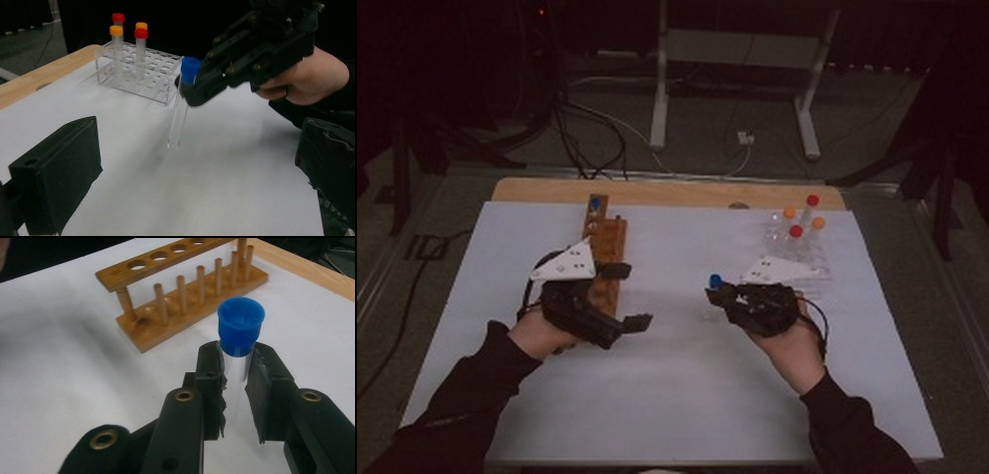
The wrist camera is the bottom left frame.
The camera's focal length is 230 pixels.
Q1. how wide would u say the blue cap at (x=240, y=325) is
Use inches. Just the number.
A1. 0.5

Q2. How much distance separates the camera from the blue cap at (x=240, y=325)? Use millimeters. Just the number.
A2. 65

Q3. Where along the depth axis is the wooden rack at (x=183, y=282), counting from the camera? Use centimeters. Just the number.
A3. 26.7

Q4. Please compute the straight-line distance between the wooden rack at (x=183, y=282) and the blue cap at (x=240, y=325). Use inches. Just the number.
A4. 8.6

